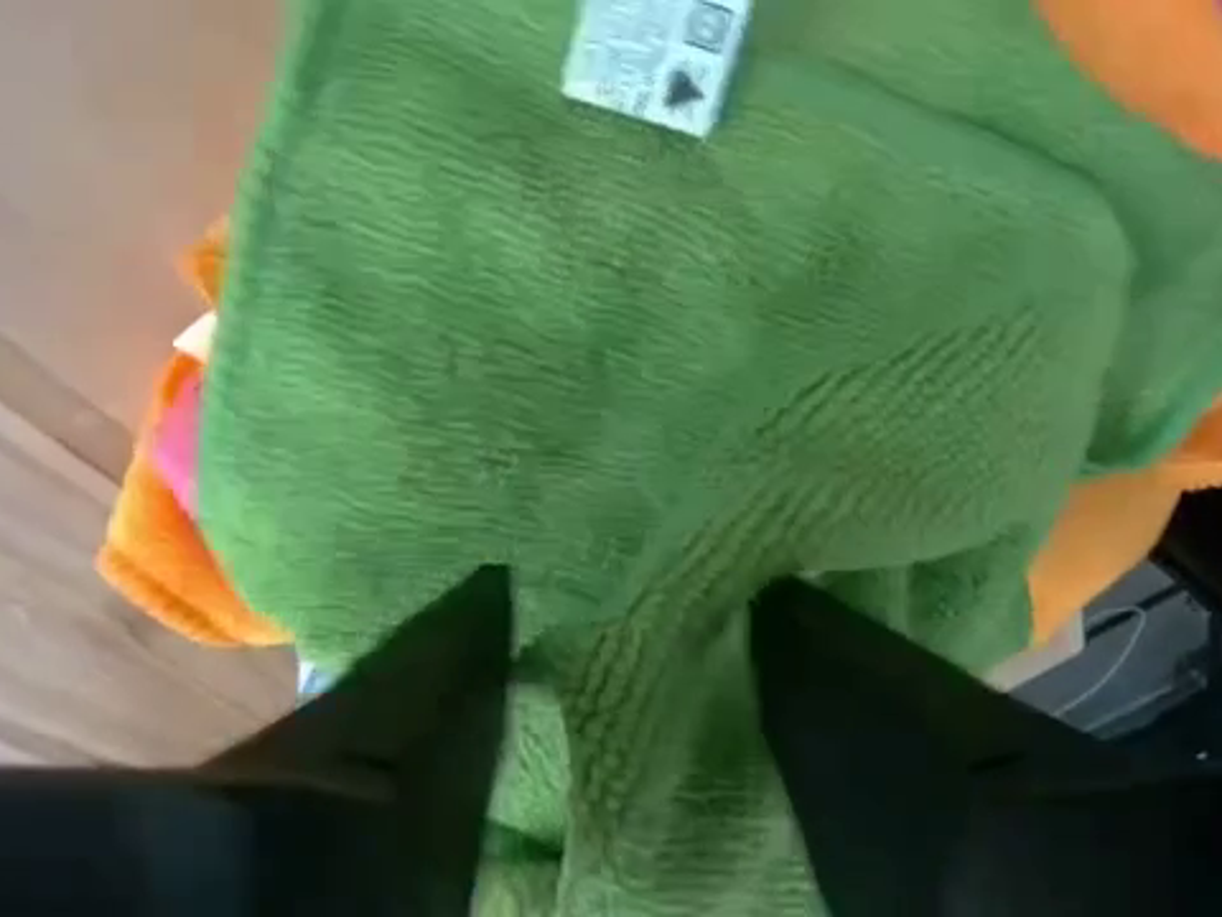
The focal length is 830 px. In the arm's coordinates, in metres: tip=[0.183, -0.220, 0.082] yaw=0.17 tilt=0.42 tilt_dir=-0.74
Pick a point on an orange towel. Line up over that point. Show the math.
Orange towel: at (1157, 49)
Where the gripper would land: (641, 609)
Offset right in the image ≈ 0.102 m
Offset up in the image ≈ 0.054 m
Image right, in the arm's axes = (cos(yaw), sin(yaw)) = (cos(0.17), sin(0.17)) = (0.986, 0.169)
Image up, in the arm's axes = (-sin(yaw), cos(yaw)) = (-0.169, 0.986)
Move = offset right · image right + offset up · image up = 0.102 · (0.986, 0.169) + 0.054 · (-0.169, 0.986) = (0.091, 0.070) m
Goal = tip + move = (0.183, -0.220) + (0.091, 0.070) = (0.274, -0.150) m
Distance to move = √(0.091² + 0.070²) = 0.115 m
Lined up before the move (within 0.02 m)? 0.115 ≥ 0.02, so no
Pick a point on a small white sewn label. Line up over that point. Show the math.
Small white sewn label: at (653, 54)
Where the gripper would land: (641, 609)
Offset right in the image ≈ 0.015 m
Offset up in the image ≈ 0.057 m
Image right, in the arm's axes = (cos(yaw), sin(yaw)) = (cos(0.17), sin(0.17)) = (0.986, 0.169)
Image up, in the arm's axes = (-sin(yaw), cos(yaw)) = (-0.169, 0.986)
Move = offset right · image right + offset up · image up = 0.015 · (0.986, 0.169) + 0.057 · (-0.169, 0.986) = (0.005, 0.059) m
Goal = tip + move = (0.183, -0.220) + (0.005, 0.059) = (0.188, -0.161) m
Distance to move = √(0.005² + 0.059²) = 0.059 m
Lined up before the move (within 0.02 m)? 0.059 ≥ 0.02, so no
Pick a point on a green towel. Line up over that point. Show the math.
Green towel: at (642, 360)
Where the gripper would land: (641, 609)
Offset right in the image ≈ 0.008 m
Offset up in the image ≈ 0.023 m
Image right, in the arm's axes = (cos(yaw), sin(yaw)) = (cos(0.17), sin(0.17)) = (0.986, 0.169)
Image up, in the arm's axes = (-sin(yaw), cos(yaw)) = (-0.169, 0.986)
Move = offset right · image right + offset up · image up = 0.008 · (0.986, 0.169) + 0.023 · (-0.169, 0.986) = (0.004, 0.024) m
Goal = tip + move = (0.183, -0.220) + (0.004, 0.024) = (0.187, -0.196) m
Distance to move = √(0.004² + 0.024²) = 0.024 m
Lined up before the move (within 0.02 m)? 0.024 ≥ 0.02, so no
